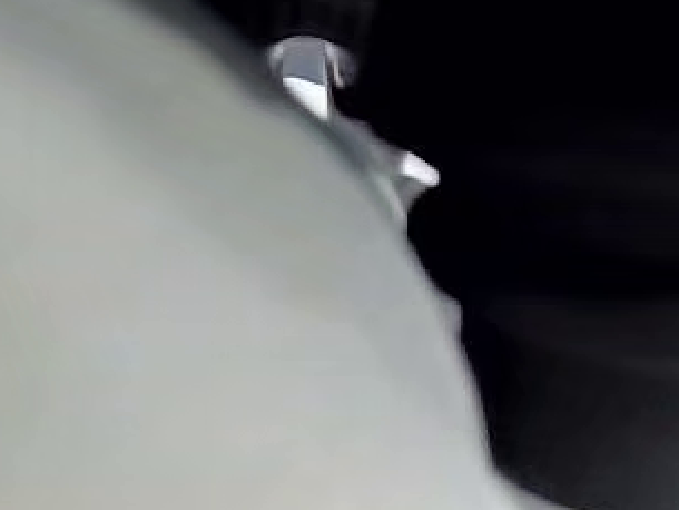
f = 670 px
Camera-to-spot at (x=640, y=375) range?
The camera is 69 millimeters from the spot at (x=640, y=375).
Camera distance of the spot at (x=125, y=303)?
That's 55 millimeters.
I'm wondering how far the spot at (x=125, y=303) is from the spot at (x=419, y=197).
Roughly 53 millimeters in a straight line.
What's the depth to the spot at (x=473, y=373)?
81 millimeters from the camera.
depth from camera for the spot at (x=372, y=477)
That's 80 millimeters.
